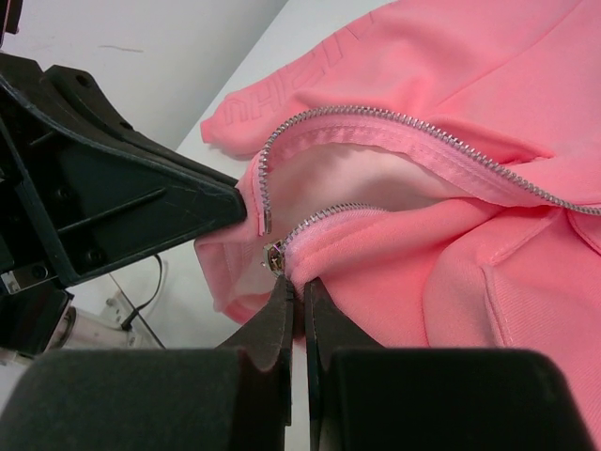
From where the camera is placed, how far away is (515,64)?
32.0cm

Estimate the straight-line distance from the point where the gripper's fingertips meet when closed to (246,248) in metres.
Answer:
0.04

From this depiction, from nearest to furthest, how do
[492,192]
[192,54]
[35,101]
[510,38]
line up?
[35,101]
[492,192]
[510,38]
[192,54]

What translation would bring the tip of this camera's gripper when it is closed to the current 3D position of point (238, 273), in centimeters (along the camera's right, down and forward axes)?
(-3.2, 0.1, 4.3)

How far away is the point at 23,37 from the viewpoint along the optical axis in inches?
22.94

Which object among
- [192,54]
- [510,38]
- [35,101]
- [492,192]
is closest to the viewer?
[35,101]

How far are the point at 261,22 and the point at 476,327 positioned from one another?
2.707 ft

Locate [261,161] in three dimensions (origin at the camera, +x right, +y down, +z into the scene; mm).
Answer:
(-18, -28, 154)

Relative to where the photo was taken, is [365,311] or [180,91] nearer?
[365,311]

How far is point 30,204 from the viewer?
15.8 cm

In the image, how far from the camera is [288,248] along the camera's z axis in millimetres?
142

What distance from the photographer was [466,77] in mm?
349

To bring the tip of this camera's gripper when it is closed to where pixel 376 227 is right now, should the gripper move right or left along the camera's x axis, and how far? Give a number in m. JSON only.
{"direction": "right", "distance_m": 0.032}

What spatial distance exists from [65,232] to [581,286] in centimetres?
26.6

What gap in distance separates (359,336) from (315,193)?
98 millimetres

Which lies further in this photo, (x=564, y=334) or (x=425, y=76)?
(x=425, y=76)

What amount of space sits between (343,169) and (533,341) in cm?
13.2

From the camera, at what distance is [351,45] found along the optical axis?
47.6 centimetres

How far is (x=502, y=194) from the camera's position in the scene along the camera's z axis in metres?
0.18

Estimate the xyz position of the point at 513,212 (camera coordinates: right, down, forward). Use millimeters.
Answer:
(118, -9, 208)

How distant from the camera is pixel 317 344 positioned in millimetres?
81

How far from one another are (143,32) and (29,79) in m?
0.62

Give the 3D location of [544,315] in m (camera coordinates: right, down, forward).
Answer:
(0.127, 0.046, 0.194)

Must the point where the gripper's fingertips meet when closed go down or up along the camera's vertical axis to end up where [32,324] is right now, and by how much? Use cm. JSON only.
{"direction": "down", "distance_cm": 7.0}

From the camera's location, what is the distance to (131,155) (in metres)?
0.15

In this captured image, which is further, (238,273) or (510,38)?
(510,38)

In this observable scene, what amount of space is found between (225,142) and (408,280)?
16.32 inches
